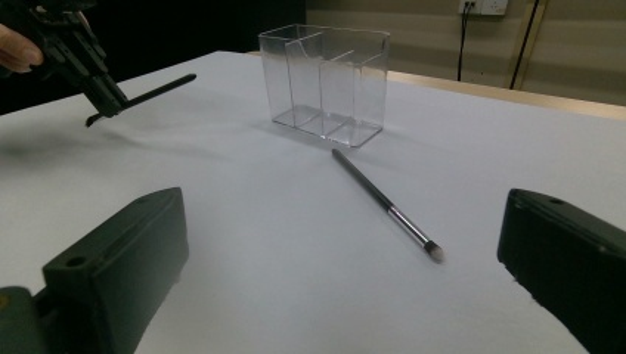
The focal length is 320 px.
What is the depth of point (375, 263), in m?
0.207
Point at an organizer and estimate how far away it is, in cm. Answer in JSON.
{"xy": [325, 62], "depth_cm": 29.5}
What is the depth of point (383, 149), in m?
0.320
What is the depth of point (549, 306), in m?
0.076
